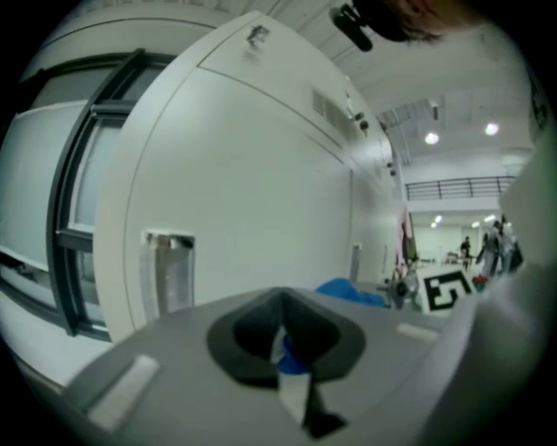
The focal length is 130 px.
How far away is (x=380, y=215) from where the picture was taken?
1.186 ft

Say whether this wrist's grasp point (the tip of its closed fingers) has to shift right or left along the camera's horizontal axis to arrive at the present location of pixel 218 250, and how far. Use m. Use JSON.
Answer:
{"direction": "left", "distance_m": 0.060}

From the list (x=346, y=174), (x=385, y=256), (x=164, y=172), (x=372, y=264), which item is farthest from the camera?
(x=385, y=256)

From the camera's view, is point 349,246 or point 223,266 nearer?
point 223,266

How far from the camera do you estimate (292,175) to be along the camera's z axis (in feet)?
0.49

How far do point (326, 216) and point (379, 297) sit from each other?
0.421 feet

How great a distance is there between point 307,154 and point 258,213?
111 mm

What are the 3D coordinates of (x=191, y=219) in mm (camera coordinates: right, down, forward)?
(-69, -3, 92)

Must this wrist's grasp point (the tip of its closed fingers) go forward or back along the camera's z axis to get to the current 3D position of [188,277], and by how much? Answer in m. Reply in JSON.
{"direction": "back", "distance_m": 0.022}

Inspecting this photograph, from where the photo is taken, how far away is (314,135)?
176 mm

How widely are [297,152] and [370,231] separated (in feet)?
0.91

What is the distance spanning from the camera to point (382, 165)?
417 mm

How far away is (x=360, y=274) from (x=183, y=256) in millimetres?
337

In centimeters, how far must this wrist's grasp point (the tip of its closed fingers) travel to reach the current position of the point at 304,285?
6.3

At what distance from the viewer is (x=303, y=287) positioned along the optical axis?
0.522 feet

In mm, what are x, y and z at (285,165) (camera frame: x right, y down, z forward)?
(6, -66, 143)

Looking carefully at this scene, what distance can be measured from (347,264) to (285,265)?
0.15 metres

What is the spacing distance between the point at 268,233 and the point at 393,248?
28.07 inches

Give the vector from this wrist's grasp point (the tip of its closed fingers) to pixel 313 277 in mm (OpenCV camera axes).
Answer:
(39, 22, 61)

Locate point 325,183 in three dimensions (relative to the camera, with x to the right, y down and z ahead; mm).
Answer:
(69, -59, 186)

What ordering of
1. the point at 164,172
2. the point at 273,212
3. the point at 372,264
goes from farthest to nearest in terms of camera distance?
1. the point at 372,264
2. the point at 273,212
3. the point at 164,172

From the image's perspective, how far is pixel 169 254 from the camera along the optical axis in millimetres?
80

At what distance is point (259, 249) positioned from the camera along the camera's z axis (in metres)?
0.13

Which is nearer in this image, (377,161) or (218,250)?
(218,250)

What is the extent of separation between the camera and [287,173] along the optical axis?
14.6 centimetres

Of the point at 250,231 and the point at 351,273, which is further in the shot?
the point at 351,273

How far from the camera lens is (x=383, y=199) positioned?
38.8 centimetres
